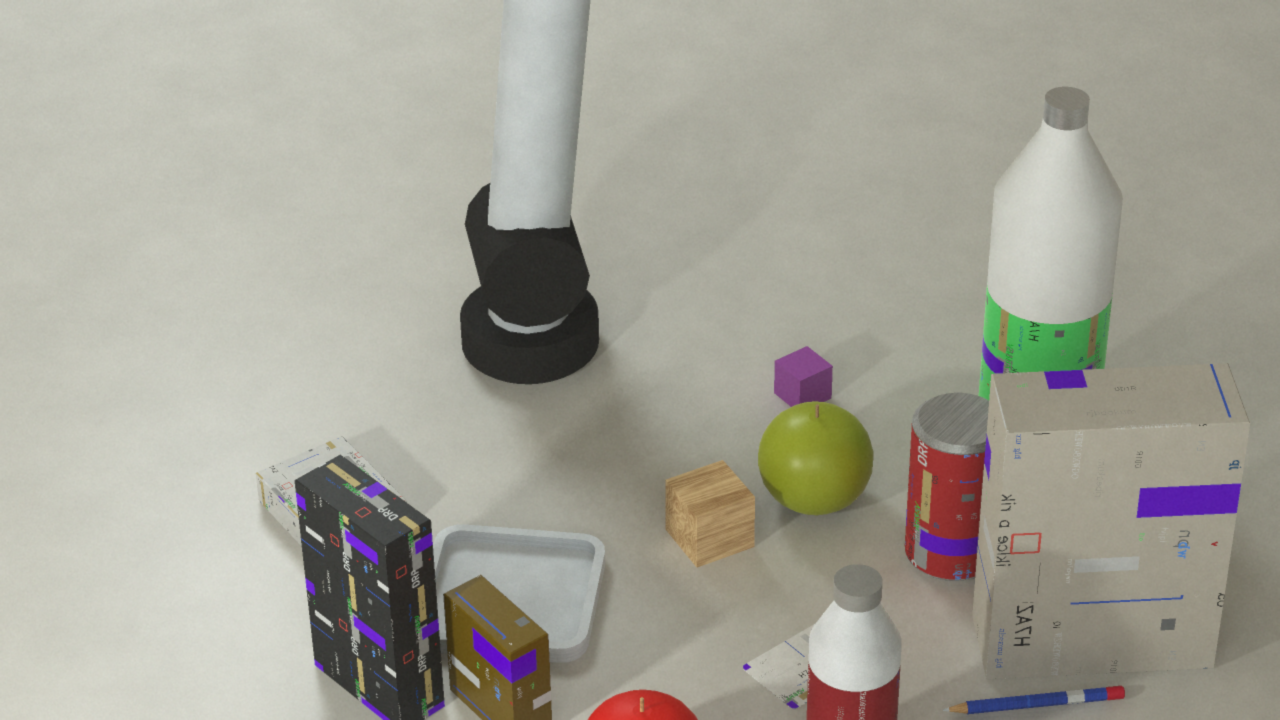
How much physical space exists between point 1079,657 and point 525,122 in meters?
0.551

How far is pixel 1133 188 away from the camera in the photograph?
239.2 centimetres

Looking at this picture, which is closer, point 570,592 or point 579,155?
point 570,592

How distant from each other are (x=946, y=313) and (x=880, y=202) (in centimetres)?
16.1

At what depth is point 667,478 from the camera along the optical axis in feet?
6.884

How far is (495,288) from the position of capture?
7.005 ft

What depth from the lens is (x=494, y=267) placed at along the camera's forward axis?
2123 mm

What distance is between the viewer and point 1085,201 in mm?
1936

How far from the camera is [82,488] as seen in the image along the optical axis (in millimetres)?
2097

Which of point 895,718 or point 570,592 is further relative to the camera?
point 570,592

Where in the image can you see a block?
(803, 377)

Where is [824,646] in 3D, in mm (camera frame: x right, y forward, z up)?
(114, 1775, -177)

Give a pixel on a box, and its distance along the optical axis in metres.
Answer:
(371, 591), 1.832 metres

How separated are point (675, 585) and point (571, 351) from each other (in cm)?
25.2

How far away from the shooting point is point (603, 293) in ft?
7.488

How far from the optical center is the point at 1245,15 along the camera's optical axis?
2613 millimetres

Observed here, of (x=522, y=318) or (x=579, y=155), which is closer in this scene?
(x=522, y=318)

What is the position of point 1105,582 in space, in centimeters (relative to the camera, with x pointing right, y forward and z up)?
(30.5, 187.8, -14.6)

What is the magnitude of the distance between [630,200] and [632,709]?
68.5cm
